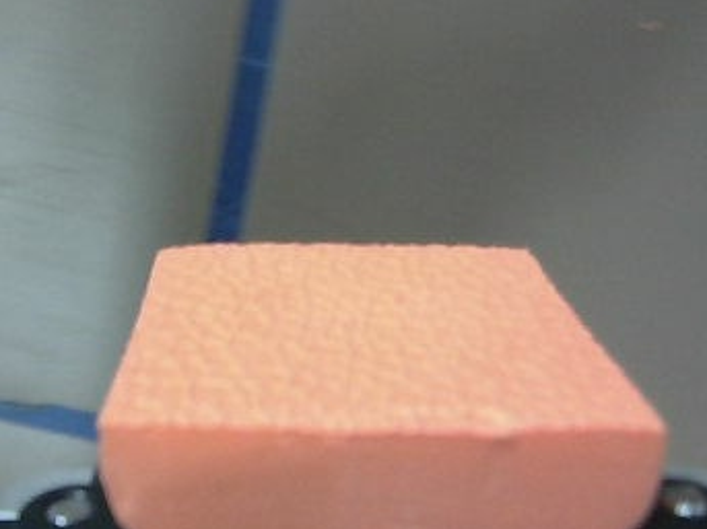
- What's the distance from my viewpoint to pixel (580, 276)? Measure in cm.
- About 29.3 centimetres.
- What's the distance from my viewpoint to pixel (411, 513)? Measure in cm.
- About 10.8 centimetres.
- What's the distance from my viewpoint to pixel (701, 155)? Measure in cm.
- About 28.0 centimetres.
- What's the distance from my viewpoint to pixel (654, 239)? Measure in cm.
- About 28.9 centimetres.
